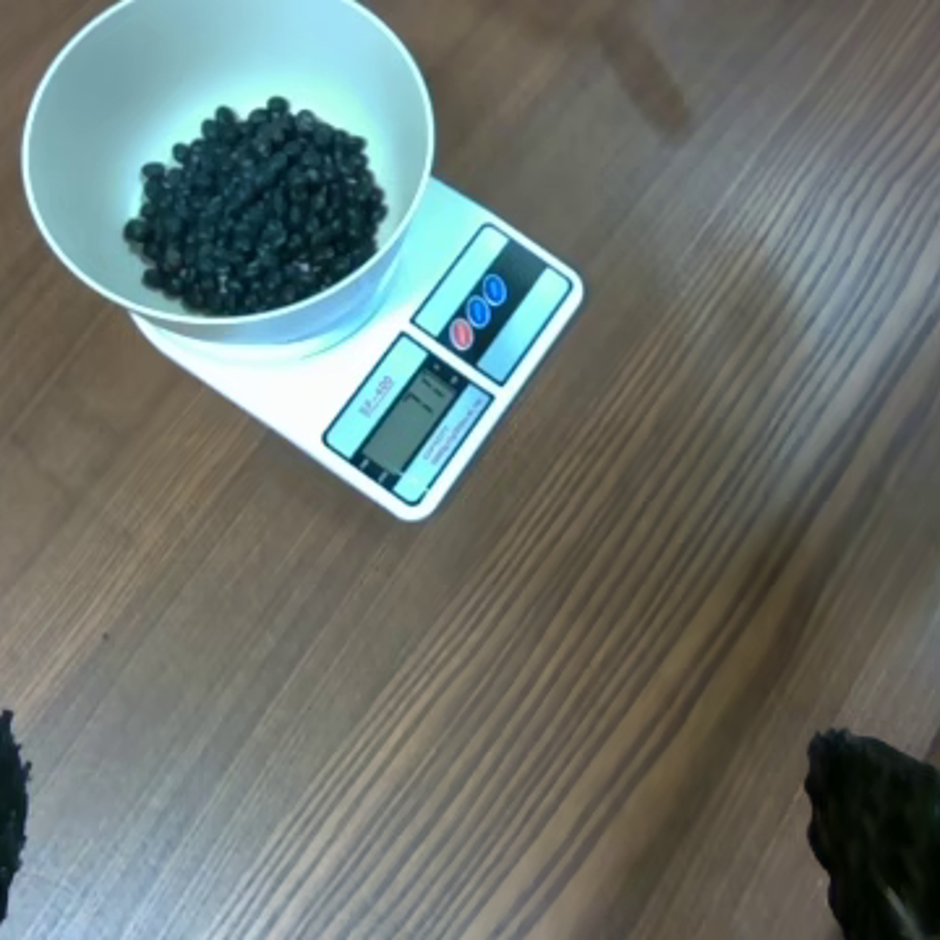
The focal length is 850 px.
Input: What distance along the pointing axis separates the jaws from the white scale at 385,395? In centimetres, please. Just the number.
Output: 30.6
Input: Tell me the horizontal and vertical moves to align the end effector with the bowl at 168,56. In centimetres, please.
Output: left 12.2, up 7.4
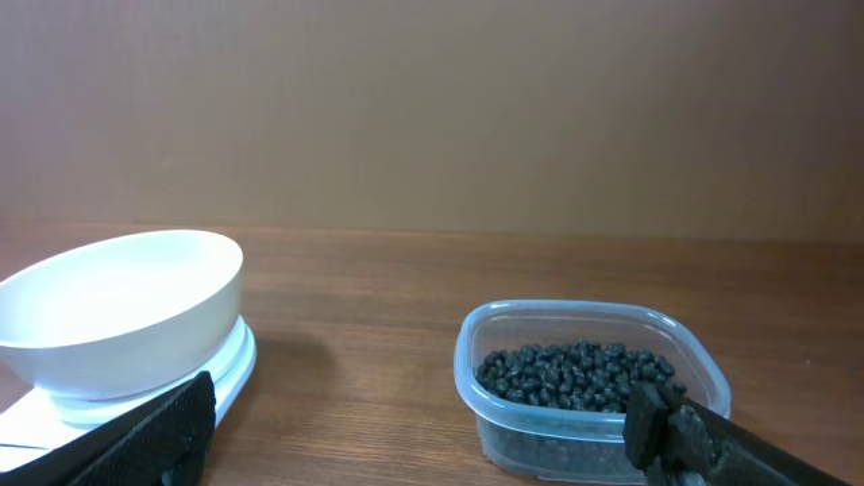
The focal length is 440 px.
Input: What distance along the pointing axis separates the jaws from the bowl at 122,309? In centimetres, please. Just the number.
Output: 24.6
